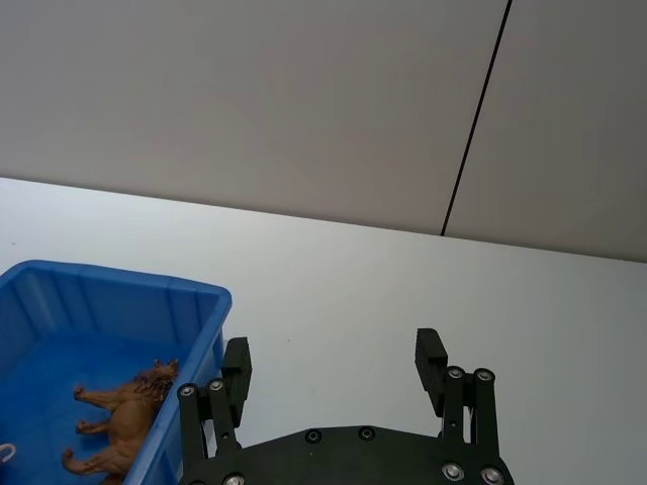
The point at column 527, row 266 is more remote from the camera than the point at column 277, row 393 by 0.168 m.
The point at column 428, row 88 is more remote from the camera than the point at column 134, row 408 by 0.169 m.
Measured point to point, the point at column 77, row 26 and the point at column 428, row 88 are 0.404 m apart.
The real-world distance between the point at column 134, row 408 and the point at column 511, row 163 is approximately 0.460 m.
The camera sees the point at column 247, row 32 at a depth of 0.432 m.
